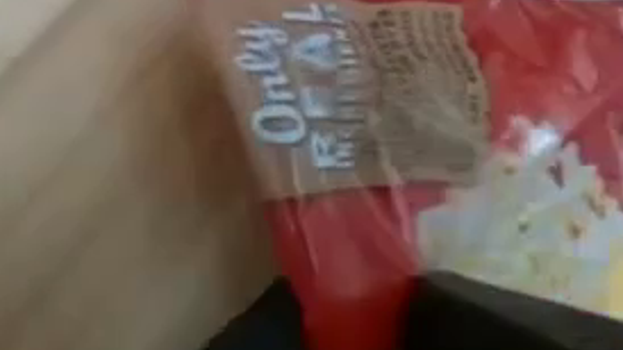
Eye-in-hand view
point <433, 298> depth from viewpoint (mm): 96
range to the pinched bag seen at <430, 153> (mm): 104
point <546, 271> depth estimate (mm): 115
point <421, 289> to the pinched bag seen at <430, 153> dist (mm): 19
